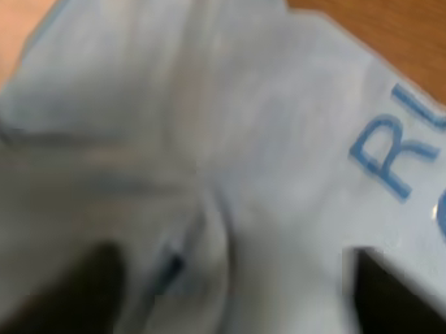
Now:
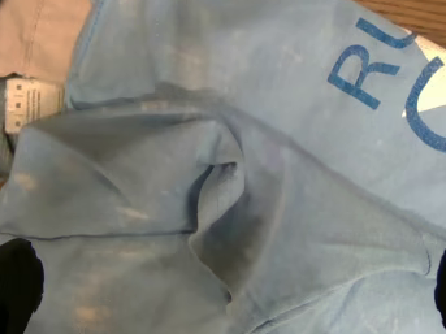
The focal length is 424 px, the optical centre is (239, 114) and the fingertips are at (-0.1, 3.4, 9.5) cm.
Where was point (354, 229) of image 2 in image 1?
out of view
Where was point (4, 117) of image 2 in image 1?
out of view
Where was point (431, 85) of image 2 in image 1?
out of view
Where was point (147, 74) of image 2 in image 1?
[119, 98]
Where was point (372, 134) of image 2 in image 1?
[395, 231]
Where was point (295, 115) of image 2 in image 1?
[305, 193]
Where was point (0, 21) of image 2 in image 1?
out of view
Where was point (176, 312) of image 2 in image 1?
out of view
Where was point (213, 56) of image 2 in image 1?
[214, 93]
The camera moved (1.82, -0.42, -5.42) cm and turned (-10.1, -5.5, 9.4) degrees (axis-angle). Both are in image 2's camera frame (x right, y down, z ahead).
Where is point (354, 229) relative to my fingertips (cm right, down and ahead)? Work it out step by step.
Match in image 1: out of view, so can't triangulate
Depth ≈ 22.1 cm
Right of the camera = (x - centre x) * depth / focal length = (354 - 239) * 22.1 / 424 = 6.0 cm
Down from the camera = (y - centre y) * depth / focal length = (229 - 114) * 22.1 / 424 = 6.0 cm
Offset = (right, down, depth) - fingertips = (6.0, 6.0, 22.1) - (-0.1, 3.4, 9.5) = (6.1, 2.6, 12.6) cm
Between the fingers? no
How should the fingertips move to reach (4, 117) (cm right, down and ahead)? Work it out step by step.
Match in image 1: out of view, so can't triangulate
Depth ≈ 19.6 cm
Right of the camera = (x - centre x) * depth / focal length = (4 - 239) * 19.6 / 424 = -10.9 cm
Down from the camera = (y - centre y) * depth / focal length = (117 - 114) * 19.6 / 424 = 0.1 cm
Offset = (right, down, depth) - fingertips = (-10.9, 0.1, 19.6) - (-0.1, 3.4, 9.5) = (-10.8, -3.3, 10.1) cm
Between the fingers? no
